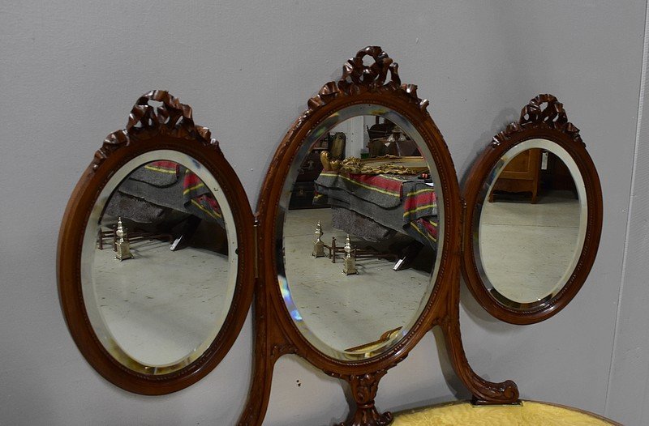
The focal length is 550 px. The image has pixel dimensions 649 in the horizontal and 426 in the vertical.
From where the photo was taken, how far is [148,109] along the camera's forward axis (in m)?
0.98

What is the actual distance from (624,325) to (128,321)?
1.60 metres

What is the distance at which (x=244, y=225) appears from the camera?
1.12 metres

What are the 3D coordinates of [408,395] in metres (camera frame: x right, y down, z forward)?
(0.22, 0.48, 1.45)

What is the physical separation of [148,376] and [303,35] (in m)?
0.76

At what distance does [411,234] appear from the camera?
1.34 metres

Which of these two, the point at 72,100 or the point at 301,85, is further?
the point at 301,85

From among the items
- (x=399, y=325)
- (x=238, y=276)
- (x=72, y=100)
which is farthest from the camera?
(x=399, y=325)

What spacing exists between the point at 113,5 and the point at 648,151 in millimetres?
1605

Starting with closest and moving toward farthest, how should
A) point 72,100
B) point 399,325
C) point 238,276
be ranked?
point 72,100, point 238,276, point 399,325

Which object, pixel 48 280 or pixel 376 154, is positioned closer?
pixel 48 280

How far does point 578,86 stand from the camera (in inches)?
62.5

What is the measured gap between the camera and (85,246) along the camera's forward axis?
971mm

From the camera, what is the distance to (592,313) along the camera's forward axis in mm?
1762

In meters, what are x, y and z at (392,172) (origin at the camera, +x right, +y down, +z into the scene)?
(0.16, -0.10, 1.32)

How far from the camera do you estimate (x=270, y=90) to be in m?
1.14

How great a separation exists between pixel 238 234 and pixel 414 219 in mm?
454

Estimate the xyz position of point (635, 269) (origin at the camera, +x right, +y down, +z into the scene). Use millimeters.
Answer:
(1021, 185, 1806)

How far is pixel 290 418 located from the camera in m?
1.28

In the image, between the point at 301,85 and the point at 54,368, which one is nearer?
the point at 54,368

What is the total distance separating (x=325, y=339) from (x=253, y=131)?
49 cm

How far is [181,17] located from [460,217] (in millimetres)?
799

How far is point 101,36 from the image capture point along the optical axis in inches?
38.2
